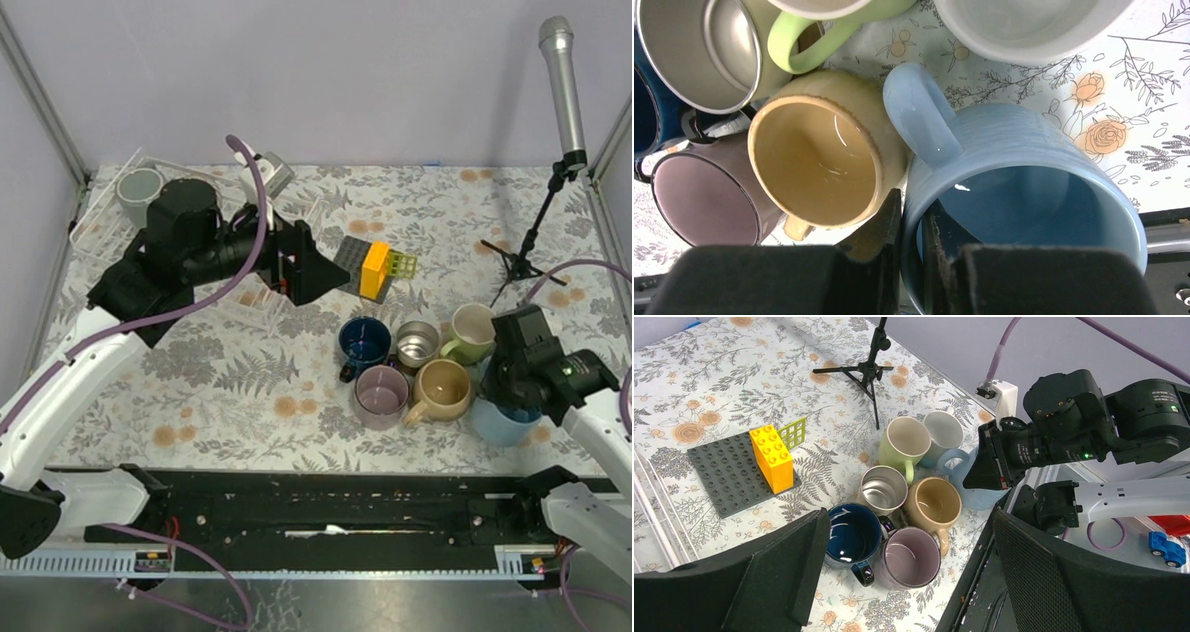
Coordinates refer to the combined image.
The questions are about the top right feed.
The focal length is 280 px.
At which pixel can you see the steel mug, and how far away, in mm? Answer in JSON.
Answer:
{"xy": [706, 53], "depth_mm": 196}

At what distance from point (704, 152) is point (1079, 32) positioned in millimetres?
228

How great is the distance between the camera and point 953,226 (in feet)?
0.31

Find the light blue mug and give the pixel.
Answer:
(1027, 170)

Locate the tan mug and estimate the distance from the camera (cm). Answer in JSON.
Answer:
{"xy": [818, 163], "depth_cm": 21.9}

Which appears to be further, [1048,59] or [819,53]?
[819,53]

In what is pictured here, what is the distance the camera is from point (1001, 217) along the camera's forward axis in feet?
0.59

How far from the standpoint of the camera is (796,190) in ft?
0.63

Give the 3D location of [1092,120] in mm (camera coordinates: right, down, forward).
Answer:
(130, -29, 205)

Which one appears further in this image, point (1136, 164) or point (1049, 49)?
point (1136, 164)

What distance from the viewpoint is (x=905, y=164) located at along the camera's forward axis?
184 mm

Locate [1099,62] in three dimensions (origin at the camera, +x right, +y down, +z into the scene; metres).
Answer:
(0.125, -0.067, 0.190)

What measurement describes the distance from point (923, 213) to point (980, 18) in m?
0.15

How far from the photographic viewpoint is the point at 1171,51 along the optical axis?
18.0 centimetres

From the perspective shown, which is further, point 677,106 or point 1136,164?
point 1136,164

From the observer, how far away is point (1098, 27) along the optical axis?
0.375 ft

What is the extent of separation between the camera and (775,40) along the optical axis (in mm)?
141

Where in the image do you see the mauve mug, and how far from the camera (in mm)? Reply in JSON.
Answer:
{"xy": [706, 190], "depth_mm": 235}

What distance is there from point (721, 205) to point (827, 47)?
174mm

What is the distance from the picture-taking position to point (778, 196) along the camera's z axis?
0.18m

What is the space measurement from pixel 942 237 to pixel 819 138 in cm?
17.3
